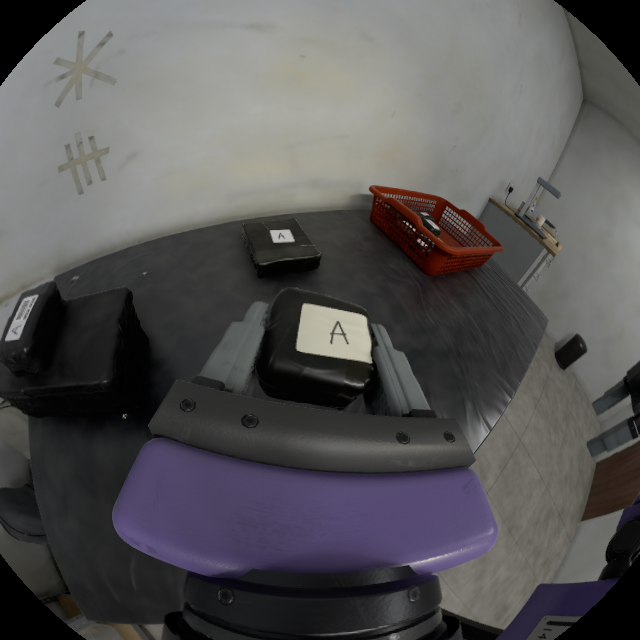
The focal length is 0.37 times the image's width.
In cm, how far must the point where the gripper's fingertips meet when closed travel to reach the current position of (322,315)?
2.7

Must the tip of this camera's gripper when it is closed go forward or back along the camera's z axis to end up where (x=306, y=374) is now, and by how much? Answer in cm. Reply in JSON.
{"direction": "back", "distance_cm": 4.5}

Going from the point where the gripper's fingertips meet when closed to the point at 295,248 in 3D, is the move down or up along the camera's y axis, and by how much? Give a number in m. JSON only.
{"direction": "up", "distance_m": 0.141}

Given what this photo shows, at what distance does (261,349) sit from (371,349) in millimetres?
57

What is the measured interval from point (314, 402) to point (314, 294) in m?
0.06

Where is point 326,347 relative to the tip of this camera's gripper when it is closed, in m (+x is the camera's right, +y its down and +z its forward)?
(0.006, 0.006, -0.037)

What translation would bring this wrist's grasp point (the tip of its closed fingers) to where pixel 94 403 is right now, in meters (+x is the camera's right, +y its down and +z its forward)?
(-0.262, 0.090, 0.025)

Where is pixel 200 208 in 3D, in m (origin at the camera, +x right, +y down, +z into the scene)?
(-0.278, -0.260, 0.467)

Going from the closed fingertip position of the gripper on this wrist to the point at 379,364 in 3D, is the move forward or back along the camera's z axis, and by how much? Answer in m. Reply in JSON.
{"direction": "back", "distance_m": 0.040}

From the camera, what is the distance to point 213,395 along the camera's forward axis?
0.06 m

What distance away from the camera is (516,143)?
2.509 feet

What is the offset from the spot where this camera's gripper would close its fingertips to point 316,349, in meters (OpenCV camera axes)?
(0.001, 0.006, -0.039)

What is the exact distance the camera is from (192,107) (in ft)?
0.91

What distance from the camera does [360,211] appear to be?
27.53 inches

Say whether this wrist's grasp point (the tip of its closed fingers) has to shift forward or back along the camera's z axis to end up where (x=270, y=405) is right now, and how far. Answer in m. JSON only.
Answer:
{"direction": "back", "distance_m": 0.090}

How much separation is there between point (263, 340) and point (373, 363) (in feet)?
0.19

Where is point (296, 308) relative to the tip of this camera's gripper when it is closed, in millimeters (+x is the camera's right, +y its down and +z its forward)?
(-10, -14, -25)

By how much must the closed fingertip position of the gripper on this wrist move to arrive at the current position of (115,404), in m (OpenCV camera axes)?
(-0.232, 0.089, 0.037)

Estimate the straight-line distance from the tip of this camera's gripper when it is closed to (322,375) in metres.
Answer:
0.05

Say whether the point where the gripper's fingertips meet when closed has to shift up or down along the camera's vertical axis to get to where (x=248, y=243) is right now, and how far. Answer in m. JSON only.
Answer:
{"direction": "up", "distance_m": 0.155}
